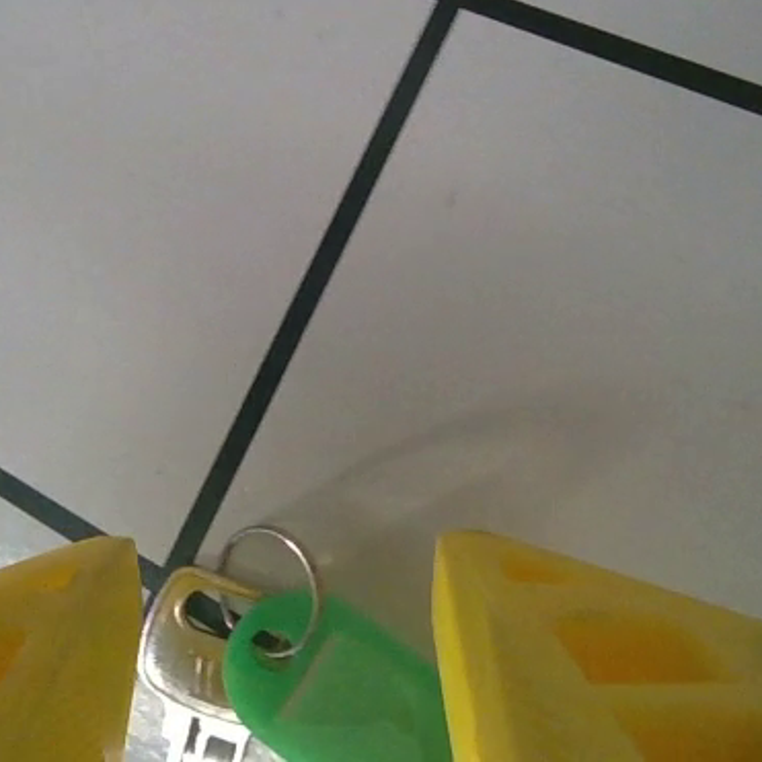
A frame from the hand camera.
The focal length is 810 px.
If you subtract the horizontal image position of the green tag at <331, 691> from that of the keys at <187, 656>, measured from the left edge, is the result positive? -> no
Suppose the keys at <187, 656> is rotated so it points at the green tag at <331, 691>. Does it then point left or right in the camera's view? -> right
